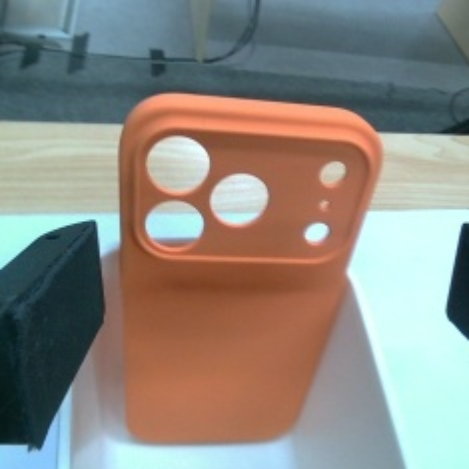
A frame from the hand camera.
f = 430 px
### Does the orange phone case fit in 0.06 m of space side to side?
no

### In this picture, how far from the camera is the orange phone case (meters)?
Maybe 0.149 m.

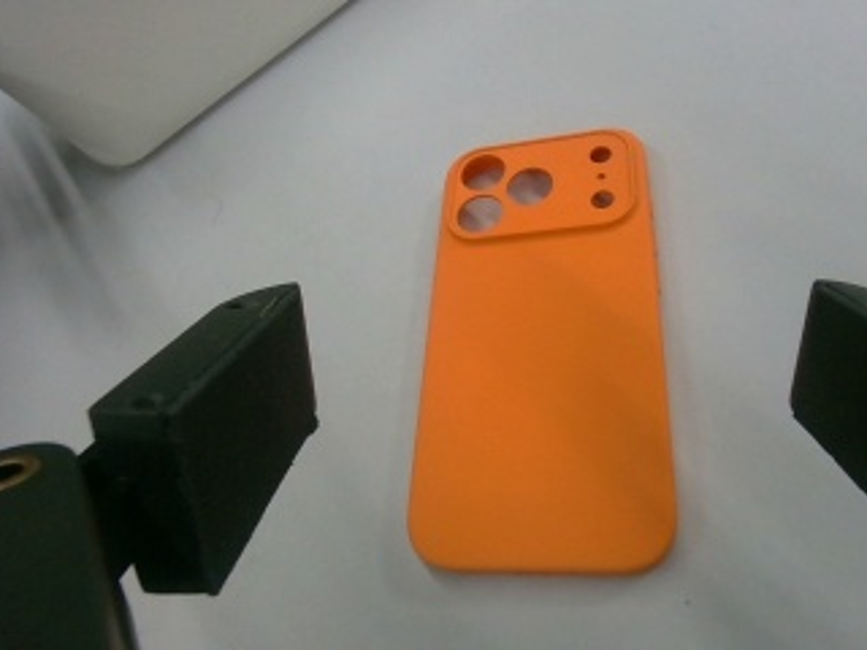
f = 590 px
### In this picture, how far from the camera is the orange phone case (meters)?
Maybe 0.160 m.

